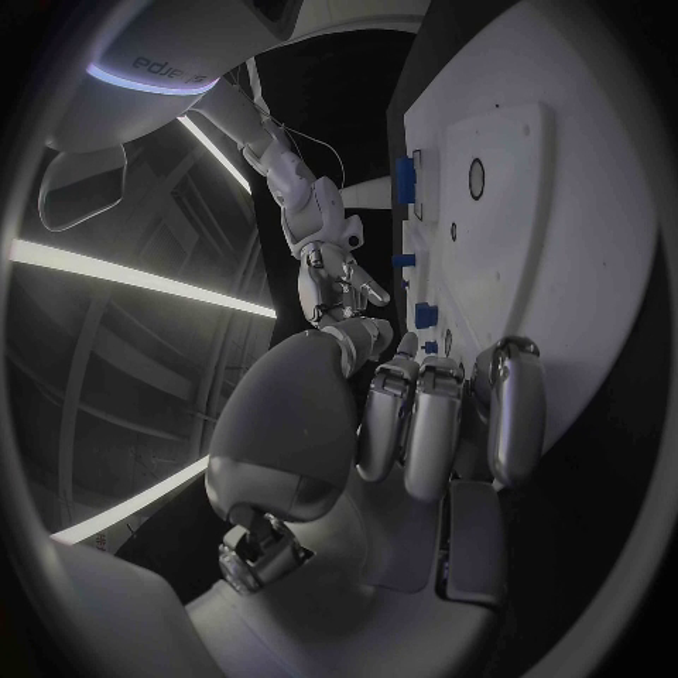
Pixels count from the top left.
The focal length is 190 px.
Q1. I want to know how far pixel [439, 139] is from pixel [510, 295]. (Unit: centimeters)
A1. 12.3 cm

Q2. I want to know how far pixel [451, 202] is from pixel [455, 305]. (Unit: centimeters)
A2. 6.6 cm

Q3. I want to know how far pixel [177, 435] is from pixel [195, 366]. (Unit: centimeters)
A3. 73.1 cm

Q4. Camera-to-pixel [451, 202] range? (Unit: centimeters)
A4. 12.0 cm

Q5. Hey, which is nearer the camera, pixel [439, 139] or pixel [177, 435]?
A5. pixel [439, 139]

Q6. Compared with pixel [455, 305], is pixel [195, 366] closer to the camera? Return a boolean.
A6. false

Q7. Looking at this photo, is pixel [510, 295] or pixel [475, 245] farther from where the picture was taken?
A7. pixel [475, 245]

